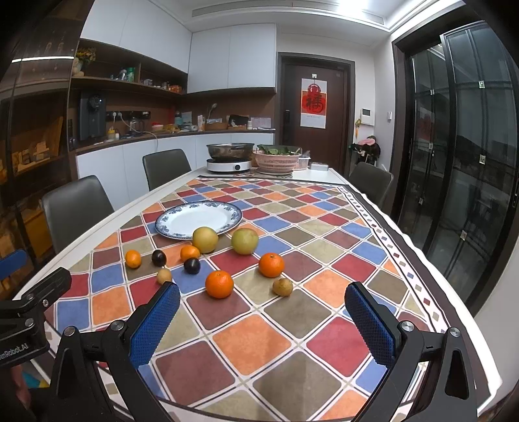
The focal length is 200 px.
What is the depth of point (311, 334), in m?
0.210
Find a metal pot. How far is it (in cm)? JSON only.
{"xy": [220, 153], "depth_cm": 96.7}
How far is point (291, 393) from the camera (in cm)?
14.1
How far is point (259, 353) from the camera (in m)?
0.187
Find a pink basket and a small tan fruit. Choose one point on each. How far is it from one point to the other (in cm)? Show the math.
Pink basket: at (271, 163), depth: about 93.1 cm
Small tan fruit: at (282, 286), depth: about 26.1 cm
Difference in the image plane: about 37.4 cm
Depth difference = 93.1 - 26.1 = 67.0 cm
Distance = sqrt(difference in the image plane^2 + depth difference^2) = sqrt(37.4^2 + 67.0^2) = 76.7 cm
